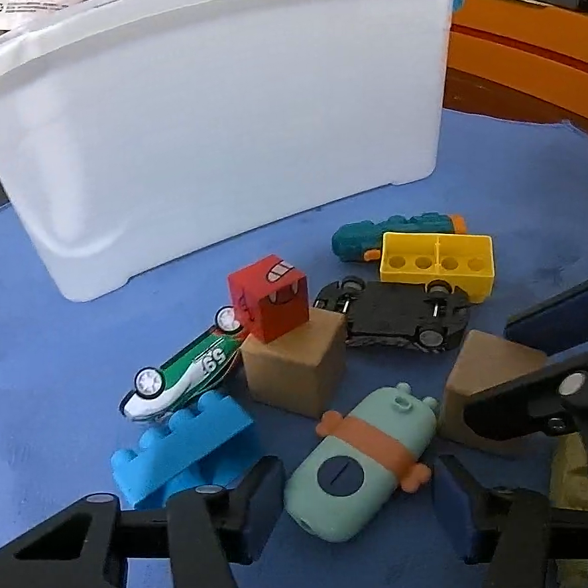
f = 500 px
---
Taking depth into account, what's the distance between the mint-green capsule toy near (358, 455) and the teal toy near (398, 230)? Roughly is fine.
Somewhere around 120mm.
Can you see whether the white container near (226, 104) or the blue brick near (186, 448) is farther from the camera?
The white container is farther.
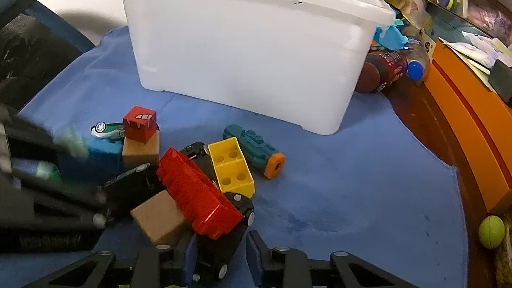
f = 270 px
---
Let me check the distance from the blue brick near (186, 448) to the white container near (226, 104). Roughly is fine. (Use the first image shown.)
152mm or so.
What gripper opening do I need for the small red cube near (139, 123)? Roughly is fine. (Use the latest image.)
Probably around 30mm.
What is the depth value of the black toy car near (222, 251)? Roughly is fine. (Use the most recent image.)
Looks like 145mm.
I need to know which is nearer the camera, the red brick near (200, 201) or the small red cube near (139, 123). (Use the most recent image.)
The red brick, I think.
